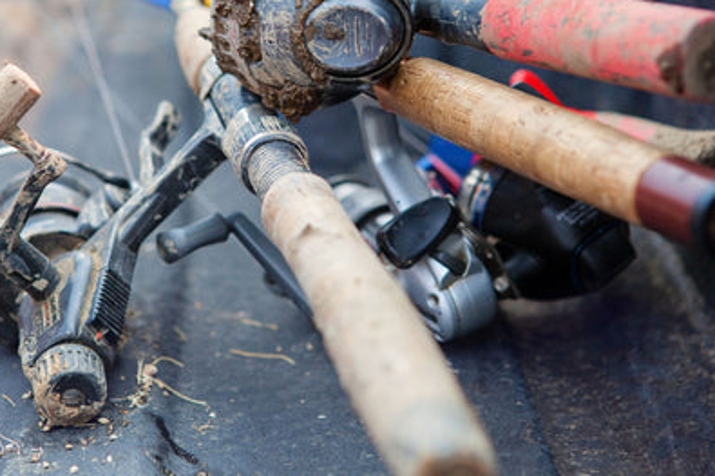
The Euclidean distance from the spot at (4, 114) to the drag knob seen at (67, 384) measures 98 mm.
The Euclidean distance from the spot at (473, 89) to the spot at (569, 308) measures 162 mm.
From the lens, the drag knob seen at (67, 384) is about 494 mm away.
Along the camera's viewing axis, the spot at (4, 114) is 477 mm out.
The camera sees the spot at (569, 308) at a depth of 593 mm.
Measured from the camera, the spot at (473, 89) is 470 mm away.
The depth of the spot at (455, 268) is 537 mm.
